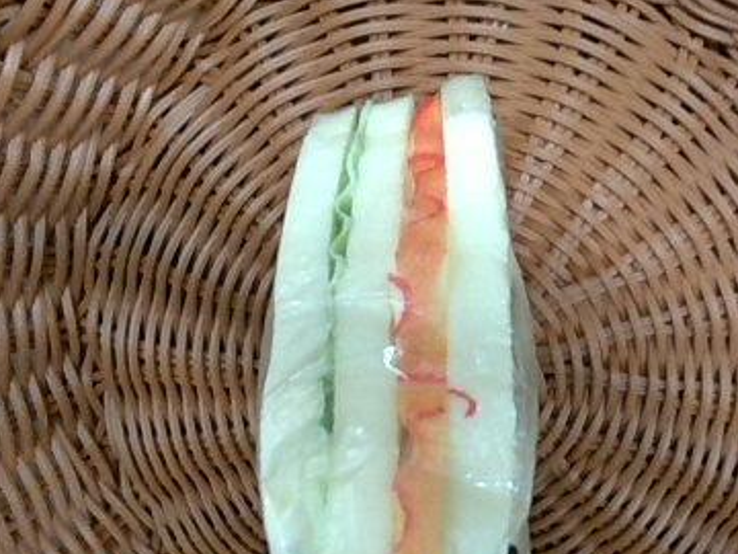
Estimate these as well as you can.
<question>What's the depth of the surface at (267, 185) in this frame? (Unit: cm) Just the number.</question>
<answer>22.8</answer>
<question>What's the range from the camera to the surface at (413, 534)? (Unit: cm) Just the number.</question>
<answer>13.5</answer>
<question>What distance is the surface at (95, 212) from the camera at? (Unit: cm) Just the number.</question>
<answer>23.7</answer>
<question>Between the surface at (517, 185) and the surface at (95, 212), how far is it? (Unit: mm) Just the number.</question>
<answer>120</answer>
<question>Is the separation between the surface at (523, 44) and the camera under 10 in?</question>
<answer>Yes</answer>
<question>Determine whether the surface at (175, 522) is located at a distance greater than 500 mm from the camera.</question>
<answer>No</answer>
